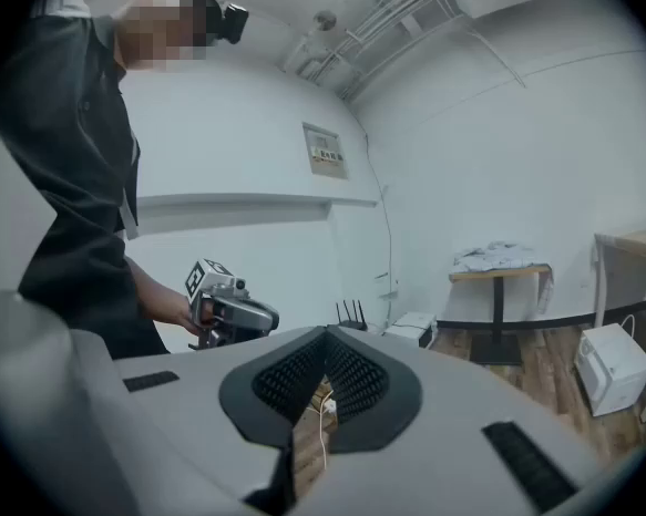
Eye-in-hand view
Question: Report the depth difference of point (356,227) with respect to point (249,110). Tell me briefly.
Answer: Point (356,227) is farther by 2.0 ft.

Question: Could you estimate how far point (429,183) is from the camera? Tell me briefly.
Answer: I'd estimate 4.5 ft.

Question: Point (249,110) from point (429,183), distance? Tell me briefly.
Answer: Estimated: 5.6 ft.

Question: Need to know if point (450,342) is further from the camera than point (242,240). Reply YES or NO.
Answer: YES

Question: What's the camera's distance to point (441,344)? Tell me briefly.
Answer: It's roughly 4.2 ft from the lens.

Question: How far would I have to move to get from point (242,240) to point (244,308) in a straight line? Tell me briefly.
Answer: Roughly 3.2 ft.

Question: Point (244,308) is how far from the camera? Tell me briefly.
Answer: 0.7 ft from the camera.

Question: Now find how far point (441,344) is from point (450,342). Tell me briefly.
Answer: Just about 0.3 ft.

